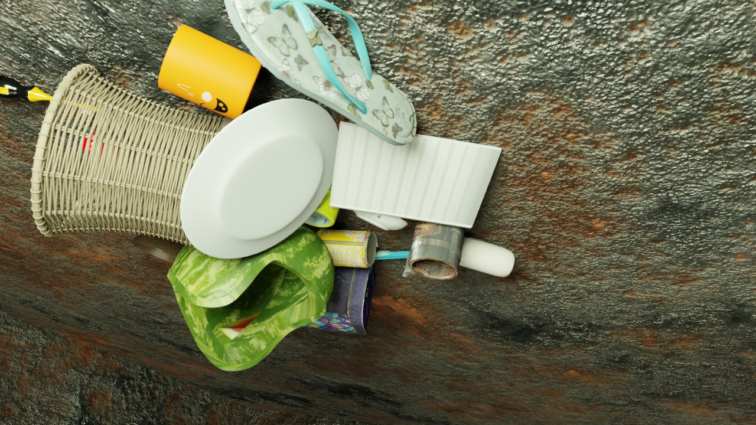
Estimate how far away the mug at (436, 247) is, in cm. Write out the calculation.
Endpoints: (409, 251), (461, 251)
Real size: about 8.2 cm
Apparent size = 461 - 409 = 52 px
Focal length: about 540 px
Distance from the camera = focal length * real size / apparent size = 540 * 8.2 / 52 = 85.2 cm
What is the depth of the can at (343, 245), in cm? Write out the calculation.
Endpoints: (317, 234), (376, 236)
Real size: about 10.8 cm
Apparent size = sqrt((376 - 317)^2 + (236 - 234)^2) = 59 px
Distance from the camera = focal length * real size / apparent size = 540 * 10.8 / 59 = 98.8 cm
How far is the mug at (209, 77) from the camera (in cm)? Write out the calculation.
Endpoints: (166, 52), (251, 90)
Real size: about 11.2 cm
Apparent size = sqrt((251 - 166)^2 + (90 - 52)^2) = 93 px
Distance from the camera = focal length * real size / apparent size = 540 * 11.2 / 93 = 65.0 cm
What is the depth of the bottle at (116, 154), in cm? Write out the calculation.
Endpoints: (83, 165), (153, 173)
Real size: about 11.8 cm
Apparent size = sqrt((153 - 83)^2 + (173 - 165)^2) = 70 px
Distance from the camera = focal length * real size / apparent size = 540 * 11.8 / 70 = 91.0 cm
